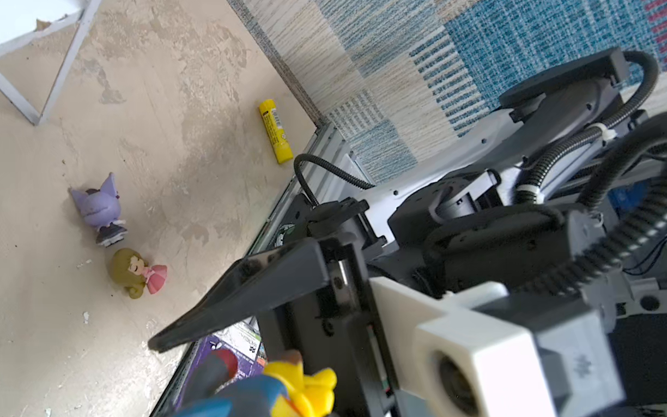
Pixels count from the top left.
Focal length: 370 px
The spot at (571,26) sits 0.586 m from the camera.
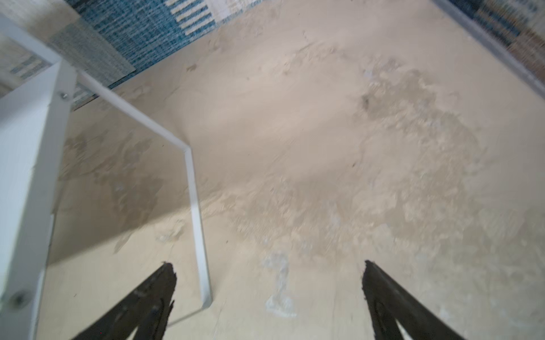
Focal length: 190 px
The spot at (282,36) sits 0.326 m from the camera.
